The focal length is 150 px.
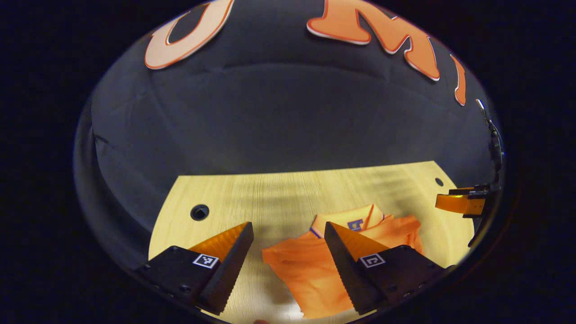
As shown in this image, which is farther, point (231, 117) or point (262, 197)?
point (262, 197)

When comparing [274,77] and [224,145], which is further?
[224,145]

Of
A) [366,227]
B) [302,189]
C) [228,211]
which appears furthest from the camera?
[302,189]

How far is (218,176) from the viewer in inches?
15.94

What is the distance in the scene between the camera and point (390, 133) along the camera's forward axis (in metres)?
0.307

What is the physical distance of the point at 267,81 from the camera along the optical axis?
0.225 metres

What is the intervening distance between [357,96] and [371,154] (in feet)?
0.668

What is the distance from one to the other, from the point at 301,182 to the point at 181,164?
1.213 feet

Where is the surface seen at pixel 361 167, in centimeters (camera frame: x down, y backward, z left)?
(1.0, -41.9, -23.4)

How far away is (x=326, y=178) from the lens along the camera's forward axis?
0.395m

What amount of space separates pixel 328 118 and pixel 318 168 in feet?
0.570

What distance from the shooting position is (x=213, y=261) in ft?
0.198

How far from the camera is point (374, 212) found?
26.8 cm

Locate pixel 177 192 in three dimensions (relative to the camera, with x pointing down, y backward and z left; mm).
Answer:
(94, -333, 330)

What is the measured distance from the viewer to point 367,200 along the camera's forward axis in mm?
316

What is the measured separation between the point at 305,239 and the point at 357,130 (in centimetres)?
30.5

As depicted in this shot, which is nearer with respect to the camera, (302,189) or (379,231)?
(379,231)

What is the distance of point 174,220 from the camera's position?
9.88 inches

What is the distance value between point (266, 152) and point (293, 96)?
170mm

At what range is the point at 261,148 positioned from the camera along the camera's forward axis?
346 millimetres

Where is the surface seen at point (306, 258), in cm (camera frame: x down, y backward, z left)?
(19.0, -20.7, -3.4)

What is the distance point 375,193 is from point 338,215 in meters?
0.142

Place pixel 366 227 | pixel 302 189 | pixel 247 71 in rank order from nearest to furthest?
pixel 247 71 → pixel 366 227 → pixel 302 189
